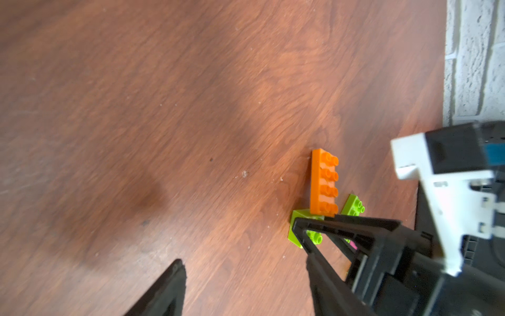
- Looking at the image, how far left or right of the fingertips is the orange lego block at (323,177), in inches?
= right by 3.2
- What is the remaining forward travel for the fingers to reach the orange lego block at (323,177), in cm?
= 10.2
